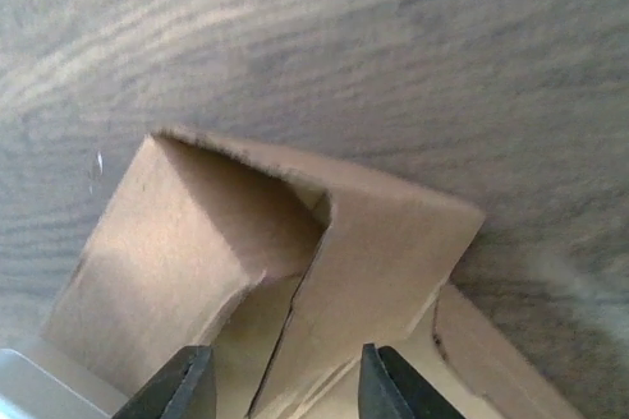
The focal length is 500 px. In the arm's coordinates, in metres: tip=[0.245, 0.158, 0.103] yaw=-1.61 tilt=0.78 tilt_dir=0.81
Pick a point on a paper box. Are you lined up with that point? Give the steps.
Paper box: pixel (285, 258)
Where the gripper would land if it went straight down: (439, 311)
Error right in the picture ≈ -0.009 m
Error up in the picture ≈ 0.021 m
Picture right, in the arm's axes = (cos(yaw), sin(yaw)) = (cos(-1.61), sin(-1.61)) = (-0.039, -0.999)
Picture up, in the arm's axes = (-sin(yaw), cos(yaw)) = (0.999, -0.039)
Move = error right × picture right + error up × picture up = -0.009 × (-0.039, -0.999) + 0.021 × (0.999, -0.039) = (0.021, 0.008) m
Goal = tip + move = (0.245, 0.158) + (0.021, 0.008) = (0.266, 0.166) m
Distance to move = √(0.021² + 0.008²) = 0.022 m
Lined up (within 0.02 m)? 0.022 ≥ 0.02, so no
